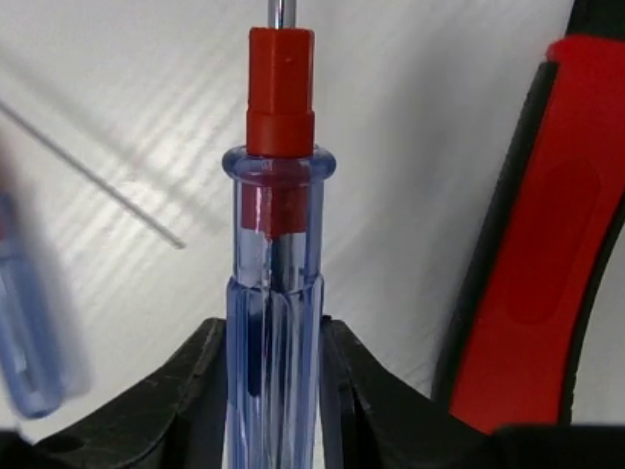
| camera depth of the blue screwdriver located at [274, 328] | 5.0 in |
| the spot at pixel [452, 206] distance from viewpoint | 6.8 in |
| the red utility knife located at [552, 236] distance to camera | 6.0 in |
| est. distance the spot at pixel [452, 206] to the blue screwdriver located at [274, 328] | 2.8 in |
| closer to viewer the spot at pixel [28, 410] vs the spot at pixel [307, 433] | The spot at pixel [307, 433] |
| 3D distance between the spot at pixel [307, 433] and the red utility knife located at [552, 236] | 3.0 in |
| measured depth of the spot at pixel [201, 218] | 7.4 in |
